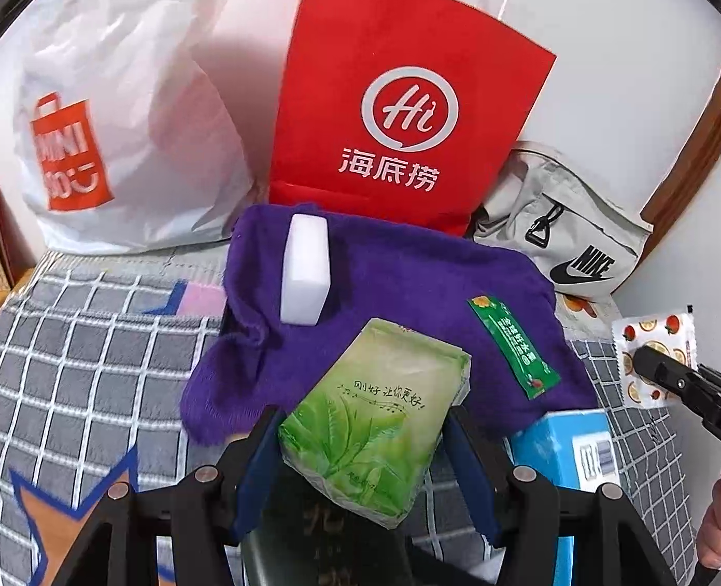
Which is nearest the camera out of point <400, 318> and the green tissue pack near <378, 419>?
the green tissue pack near <378, 419>

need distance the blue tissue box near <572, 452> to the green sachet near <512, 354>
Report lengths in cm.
12.9 cm

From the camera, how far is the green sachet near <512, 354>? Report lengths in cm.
29.4 cm

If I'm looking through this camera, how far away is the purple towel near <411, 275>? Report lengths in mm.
333 mm

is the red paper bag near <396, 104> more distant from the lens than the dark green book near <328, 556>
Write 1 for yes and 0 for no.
1

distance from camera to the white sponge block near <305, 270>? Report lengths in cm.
22.3 cm

